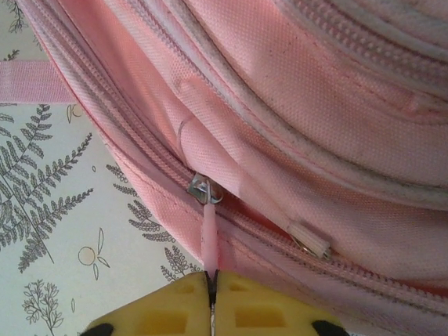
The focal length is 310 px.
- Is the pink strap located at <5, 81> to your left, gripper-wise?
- Yes
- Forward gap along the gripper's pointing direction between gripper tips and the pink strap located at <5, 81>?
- 103 millimeters
